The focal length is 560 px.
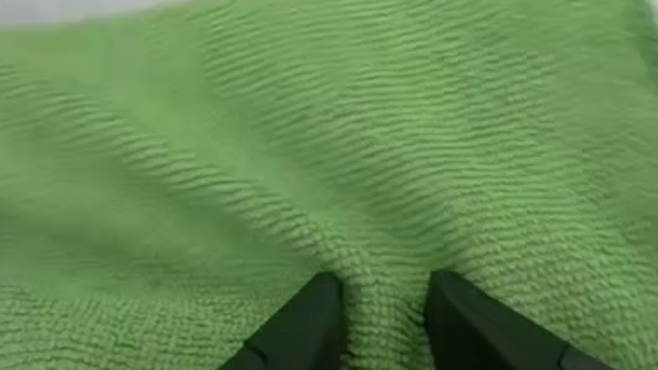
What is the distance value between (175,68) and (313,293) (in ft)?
0.23

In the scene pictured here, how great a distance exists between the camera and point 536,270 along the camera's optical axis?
0.347 ft

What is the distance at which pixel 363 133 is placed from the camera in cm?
11.9

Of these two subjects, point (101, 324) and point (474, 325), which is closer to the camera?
point (474, 325)

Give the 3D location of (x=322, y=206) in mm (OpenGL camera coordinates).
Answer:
(-1, -5, -118)

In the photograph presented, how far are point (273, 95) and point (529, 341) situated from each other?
77mm

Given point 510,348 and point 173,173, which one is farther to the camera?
point 173,173

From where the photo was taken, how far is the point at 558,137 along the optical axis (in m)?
0.12

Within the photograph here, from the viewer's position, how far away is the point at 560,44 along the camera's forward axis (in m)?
0.12

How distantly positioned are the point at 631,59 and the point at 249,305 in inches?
3.82

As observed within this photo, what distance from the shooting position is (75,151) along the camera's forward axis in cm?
12.8

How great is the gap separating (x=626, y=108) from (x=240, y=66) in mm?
85

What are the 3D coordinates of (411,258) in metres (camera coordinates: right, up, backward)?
(0.017, -0.015, -0.113)

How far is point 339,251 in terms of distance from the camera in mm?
113

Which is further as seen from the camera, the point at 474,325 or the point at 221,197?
the point at 221,197

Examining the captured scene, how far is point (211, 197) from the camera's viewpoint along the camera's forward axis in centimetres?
11.9

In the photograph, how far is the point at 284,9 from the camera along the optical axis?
135mm

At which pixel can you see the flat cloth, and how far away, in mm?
(297, 144), 123 mm
